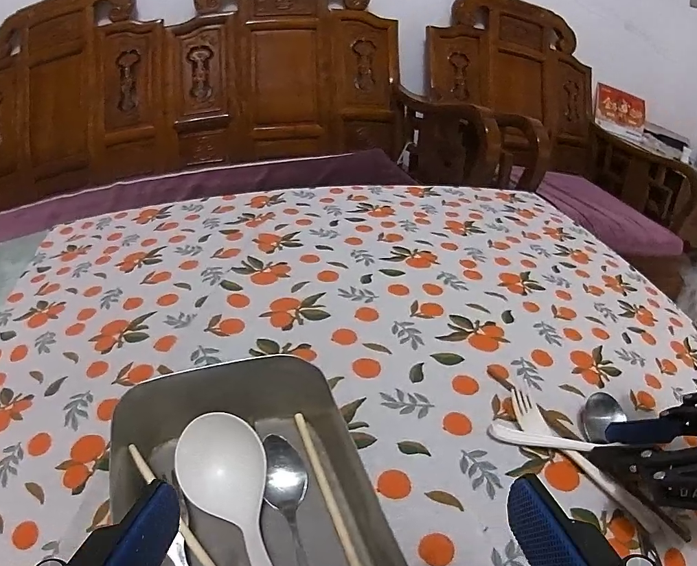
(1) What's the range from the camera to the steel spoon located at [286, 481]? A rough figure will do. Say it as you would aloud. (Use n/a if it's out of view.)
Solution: twenty-one centimetres
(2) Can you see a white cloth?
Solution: yes
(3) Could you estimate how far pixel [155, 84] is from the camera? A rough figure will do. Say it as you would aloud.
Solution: one hundred seven centimetres
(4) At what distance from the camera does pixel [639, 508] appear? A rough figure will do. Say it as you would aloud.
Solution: twenty-one centimetres
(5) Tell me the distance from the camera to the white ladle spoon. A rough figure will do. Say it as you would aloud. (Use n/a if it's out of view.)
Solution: twenty-one centimetres
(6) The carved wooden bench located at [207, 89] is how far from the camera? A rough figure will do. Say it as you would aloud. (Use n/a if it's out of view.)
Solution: one hundred eleven centimetres
